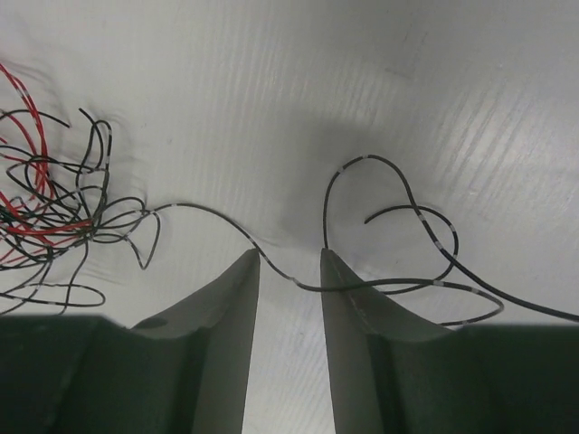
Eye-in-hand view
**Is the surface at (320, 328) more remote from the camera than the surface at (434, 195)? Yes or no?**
Yes

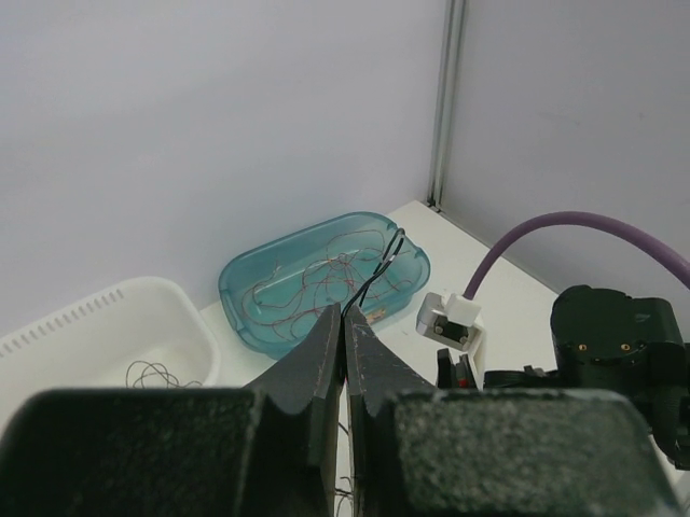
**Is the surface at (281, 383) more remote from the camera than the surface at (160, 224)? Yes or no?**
No

